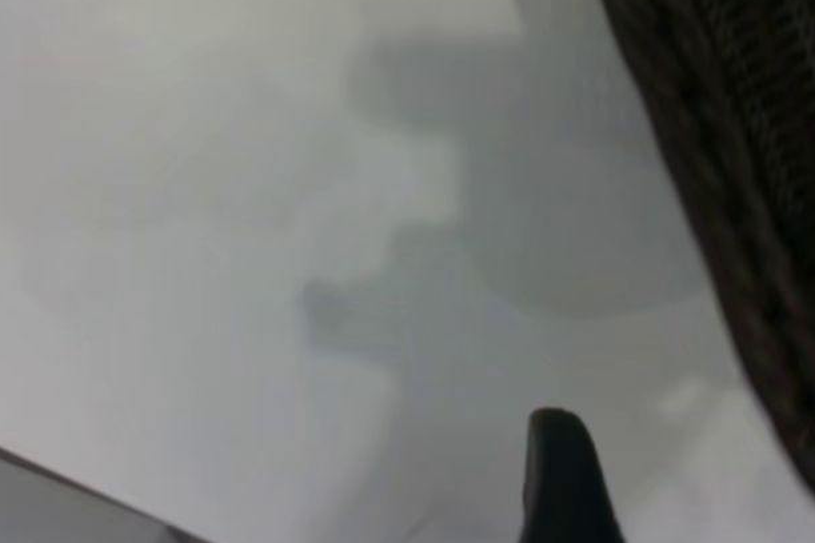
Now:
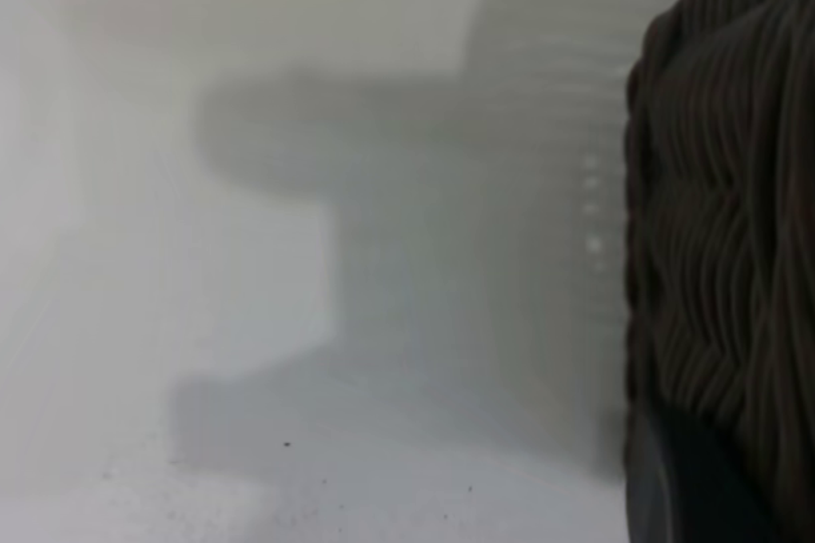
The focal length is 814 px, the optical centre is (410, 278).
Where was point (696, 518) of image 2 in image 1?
on the gripper
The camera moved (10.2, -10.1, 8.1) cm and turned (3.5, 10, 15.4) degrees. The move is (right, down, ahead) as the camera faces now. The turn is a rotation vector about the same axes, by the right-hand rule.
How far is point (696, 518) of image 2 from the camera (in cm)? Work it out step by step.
Same point in image 1: it moves with the camera, so can't triangulate
Depth ≈ 9.4 cm
